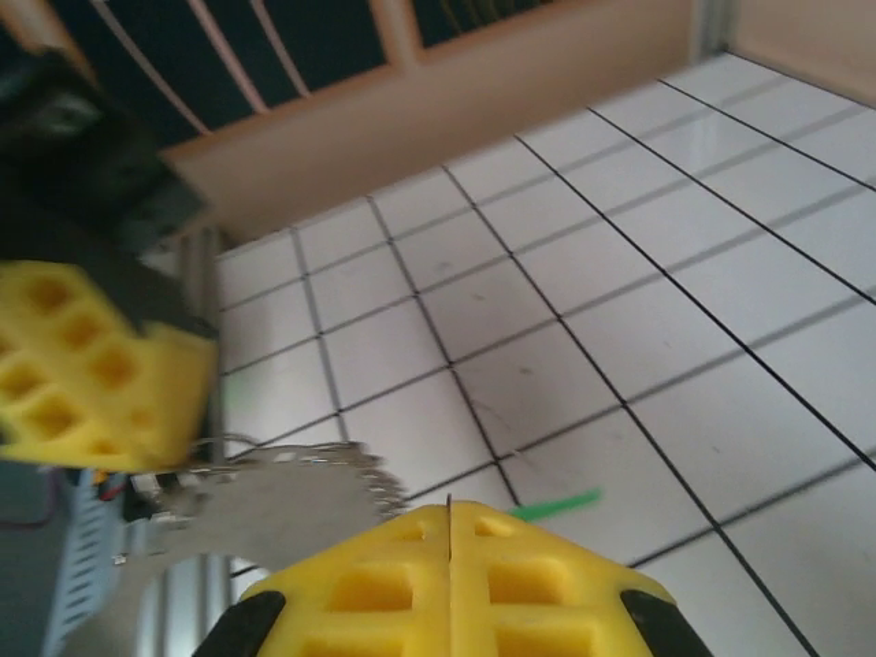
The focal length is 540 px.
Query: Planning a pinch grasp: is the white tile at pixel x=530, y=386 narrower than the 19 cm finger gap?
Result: Yes
